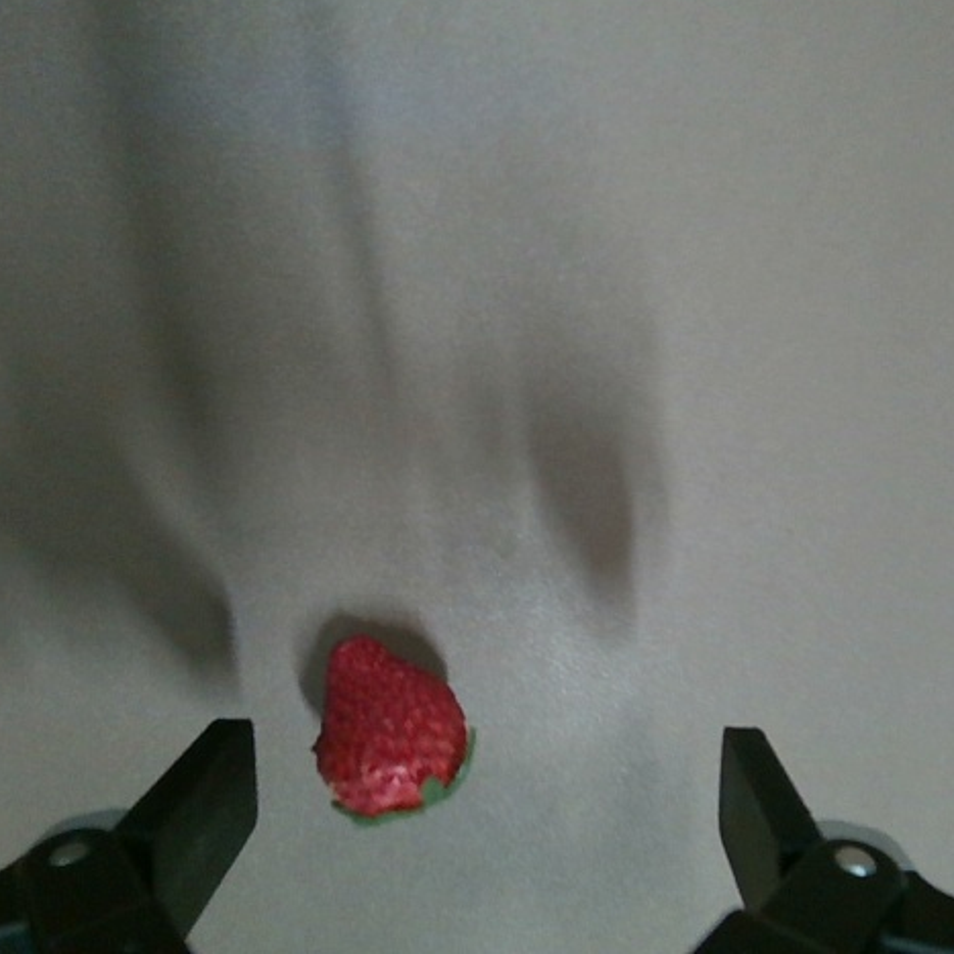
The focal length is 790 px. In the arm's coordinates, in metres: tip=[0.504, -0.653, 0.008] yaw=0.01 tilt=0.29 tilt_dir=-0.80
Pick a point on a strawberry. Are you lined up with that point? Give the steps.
Strawberry: pixel (395, 740)
Where the gripper would land: (478, 724)
Offset right in the image ≈ -0.019 m
Offset up in the image ≈ 0.014 m, ignoring height (the point only appears below the landing spot because of the viewpoint)
Image right, in the arm's axes = (cos(yaw), sin(yaw)) = (cos(0.01), sin(0.01)) = (1.000, 0.010)
Image up, in the arm's axes = (-sin(yaw), cos(yaw)) = (-0.010, 1.000)
Move = offset right × image right + offset up × image up = -0.019 × (1.000, 0.010) + 0.014 × (-0.010, 1.000) = (-0.019, 0.014) m
New position = tip + move = (0.504, -0.653) + (-0.019, 0.014) = (0.485, -0.639) m
Distance to move = √((-0.019)² + 0.014²) = 0.024 m
Lined up (within 0.02 m)? 0.024 ≥ 0.02, so no
